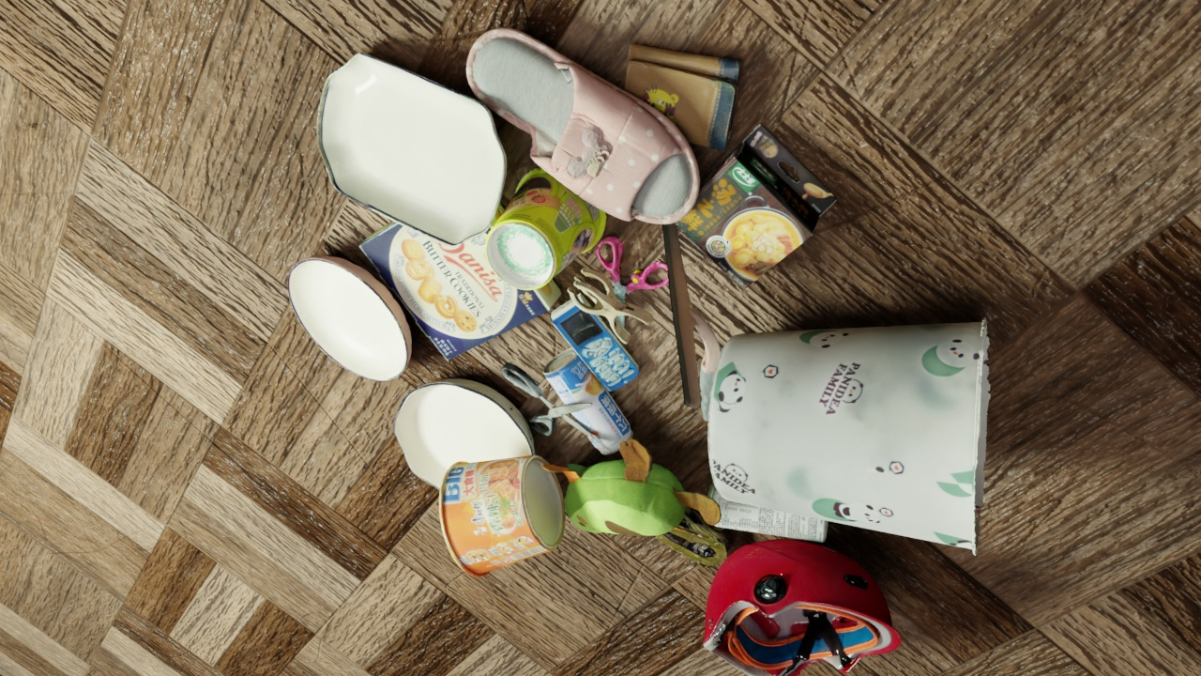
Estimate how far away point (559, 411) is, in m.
1.069
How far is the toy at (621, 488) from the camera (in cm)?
105.9
